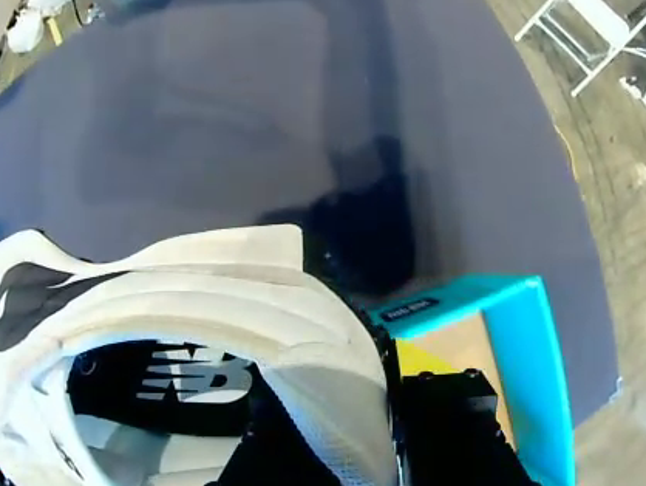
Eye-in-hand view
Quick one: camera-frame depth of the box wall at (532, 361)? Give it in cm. 27.6 centimeters
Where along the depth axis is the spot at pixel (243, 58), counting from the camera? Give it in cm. 41.0 centimeters
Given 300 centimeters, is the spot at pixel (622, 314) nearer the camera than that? yep
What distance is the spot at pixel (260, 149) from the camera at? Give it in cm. 39.8 centimeters
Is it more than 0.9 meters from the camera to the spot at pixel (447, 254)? nope
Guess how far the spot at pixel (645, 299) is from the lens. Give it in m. 1.114 meters
